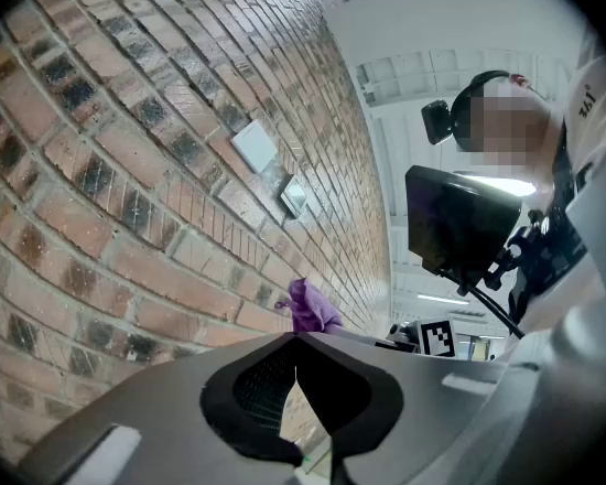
[request] Which is farther out, point (179,176) or point (356,261)?
A) point (356,261)
B) point (179,176)
[reply] A
[request] Which is farther out, point (219,153) or point (182,129)?
A) point (219,153)
B) point (182,129)
[reply] A
[request] Which is farther out, the cloth at (310,305) or point (281,110)?
A) point (281,110)
B) the cloth at (310,305)
[reply] A
[request] Which is farther out, point (141,182) or point (214,119)?
A) point (214,119)
B) point (141,182)
[reply] A
[request] Between the cloth at (310,305) and point (356,261), what's the distance?
A) 77.2 cm
B) 53.8 cm
[reply] A
[request] Taking depth into account, what's the distance between point (214,119) and point (179,176)?
A) 6.3 cm
B) 13.0 cm
[reply] B
